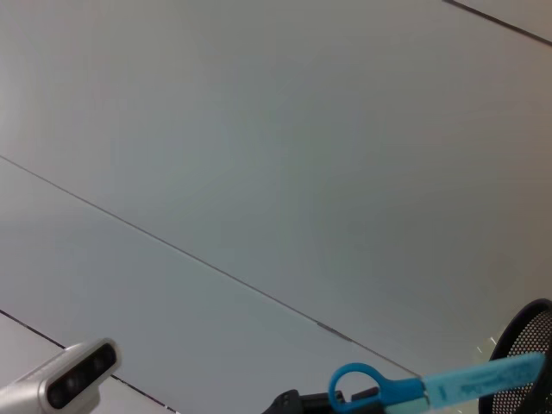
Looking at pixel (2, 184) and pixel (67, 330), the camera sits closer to pixel (2, 184).
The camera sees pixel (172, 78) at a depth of 53.3 cm.
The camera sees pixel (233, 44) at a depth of 48.7 cm.
